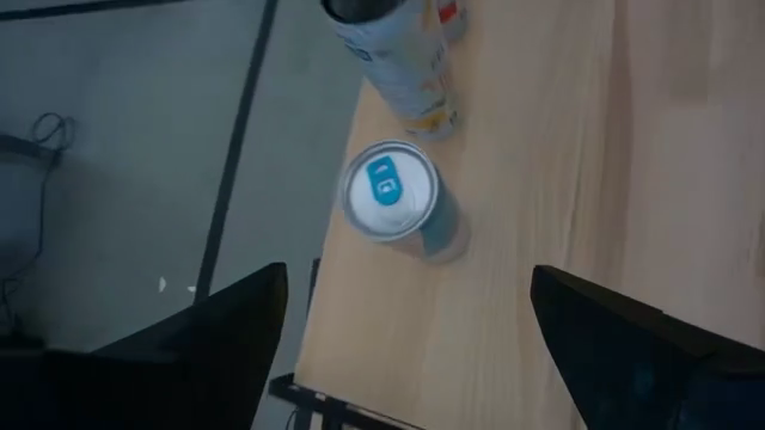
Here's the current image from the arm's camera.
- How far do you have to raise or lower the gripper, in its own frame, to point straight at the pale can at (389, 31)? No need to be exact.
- up: 3 inches
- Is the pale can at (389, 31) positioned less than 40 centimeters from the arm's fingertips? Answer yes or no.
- yes
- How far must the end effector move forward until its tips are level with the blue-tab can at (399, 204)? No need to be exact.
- approx. 3 inches
